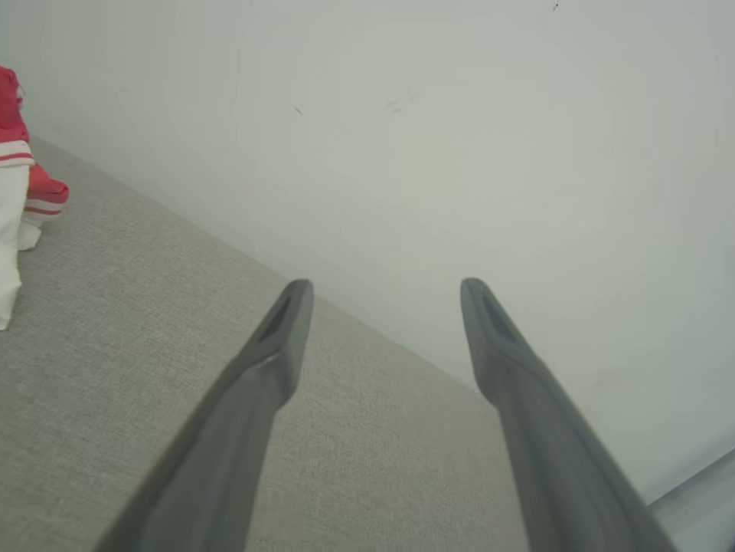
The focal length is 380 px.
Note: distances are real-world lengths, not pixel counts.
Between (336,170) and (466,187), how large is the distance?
0.210 metres

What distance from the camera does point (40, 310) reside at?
253 millimetres

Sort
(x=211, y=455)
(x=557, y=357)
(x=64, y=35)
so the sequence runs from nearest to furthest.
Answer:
1. (x=211, y=455)
2. (x=64, y=35)
3. (x=557, y=357)

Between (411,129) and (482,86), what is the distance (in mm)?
122

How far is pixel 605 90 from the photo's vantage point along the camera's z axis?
53.4cm

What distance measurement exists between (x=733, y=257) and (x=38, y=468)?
101.1 centimetres

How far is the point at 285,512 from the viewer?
24.7 centimetres

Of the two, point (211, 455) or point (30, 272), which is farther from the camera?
point (30, 272)

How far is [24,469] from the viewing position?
188 mm

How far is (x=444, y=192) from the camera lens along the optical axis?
1.969 ft

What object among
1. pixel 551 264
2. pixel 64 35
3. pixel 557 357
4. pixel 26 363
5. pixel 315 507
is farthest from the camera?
pixel 557 357

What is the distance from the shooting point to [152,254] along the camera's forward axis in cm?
36.1

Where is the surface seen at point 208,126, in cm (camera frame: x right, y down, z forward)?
(-23.1, -21.7, 55.6)

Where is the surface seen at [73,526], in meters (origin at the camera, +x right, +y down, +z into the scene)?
(-0.140, 0.119, 0.183)

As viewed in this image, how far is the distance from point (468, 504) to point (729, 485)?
1.111m

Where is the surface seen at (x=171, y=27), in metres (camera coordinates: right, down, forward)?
(-0.262, -0.331, 0.500)

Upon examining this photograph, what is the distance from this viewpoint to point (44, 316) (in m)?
0.251

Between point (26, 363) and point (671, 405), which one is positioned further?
point (671, 405)

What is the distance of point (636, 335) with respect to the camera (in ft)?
2.418

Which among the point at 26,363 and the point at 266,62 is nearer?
the point at 26,363

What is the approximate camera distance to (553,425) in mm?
61

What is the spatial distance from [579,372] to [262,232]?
70.4 centimetres

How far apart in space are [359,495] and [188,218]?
1.645 ft
